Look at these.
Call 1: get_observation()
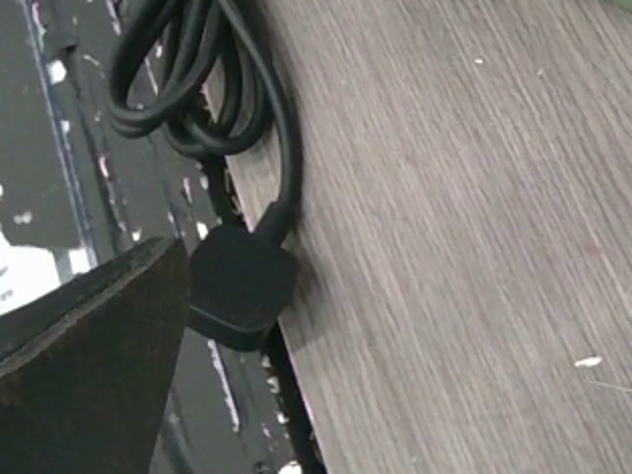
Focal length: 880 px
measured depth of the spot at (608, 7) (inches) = 11.0
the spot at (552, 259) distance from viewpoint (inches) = 10.8
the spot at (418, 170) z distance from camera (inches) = 12.0
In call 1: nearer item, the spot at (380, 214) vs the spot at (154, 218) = spot at (380, 214)
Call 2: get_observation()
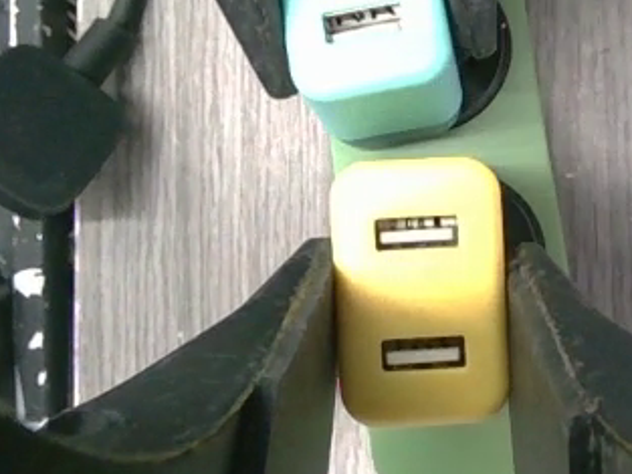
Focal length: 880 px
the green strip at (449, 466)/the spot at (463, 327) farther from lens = green strip at (449, 466)
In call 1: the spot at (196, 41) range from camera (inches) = 13.3
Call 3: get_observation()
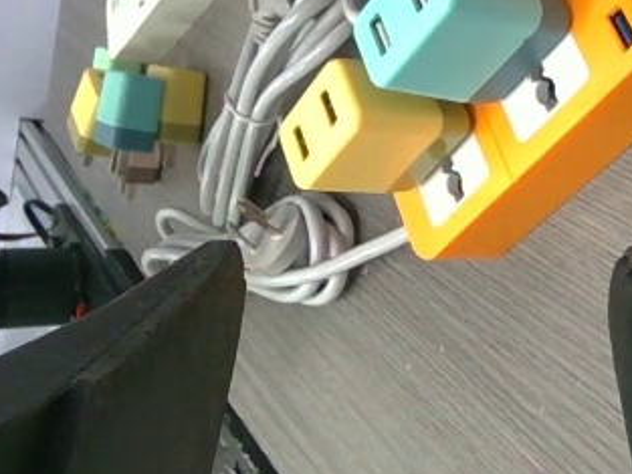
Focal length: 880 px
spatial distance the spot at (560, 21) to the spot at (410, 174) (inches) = 2.8
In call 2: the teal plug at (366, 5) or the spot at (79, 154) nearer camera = teal plug at (366, 5)
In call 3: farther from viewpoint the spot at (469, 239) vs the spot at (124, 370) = spot at (469, 239)
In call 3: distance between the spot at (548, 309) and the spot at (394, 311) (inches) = 3.5
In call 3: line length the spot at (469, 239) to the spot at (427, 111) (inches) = 1.9
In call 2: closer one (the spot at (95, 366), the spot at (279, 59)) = spot at (279, 59)
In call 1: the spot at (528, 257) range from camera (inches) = 11.0
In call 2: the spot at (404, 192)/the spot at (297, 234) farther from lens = spot at (297, 234)
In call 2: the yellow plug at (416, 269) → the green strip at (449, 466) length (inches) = 2.2
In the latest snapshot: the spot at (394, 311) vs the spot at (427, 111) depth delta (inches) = 4.1
